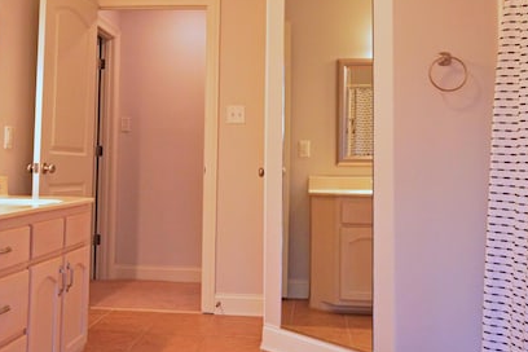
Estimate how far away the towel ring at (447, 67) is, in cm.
237.7
